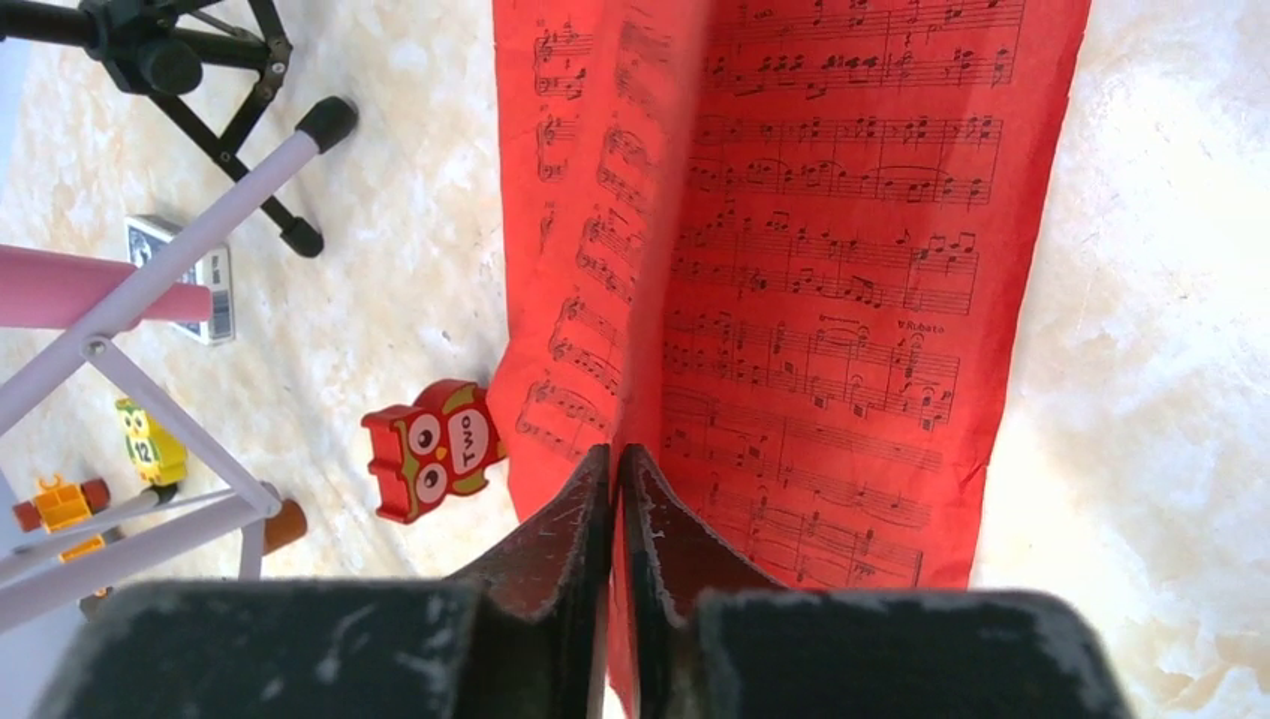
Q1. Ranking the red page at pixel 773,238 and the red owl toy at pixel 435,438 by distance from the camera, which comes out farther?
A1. That would be the red owl toy.

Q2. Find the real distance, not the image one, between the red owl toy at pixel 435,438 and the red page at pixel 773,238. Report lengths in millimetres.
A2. Roughly 168 millimetres.

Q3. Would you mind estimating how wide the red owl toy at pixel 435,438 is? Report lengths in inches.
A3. Best guess: 2.4 inches.

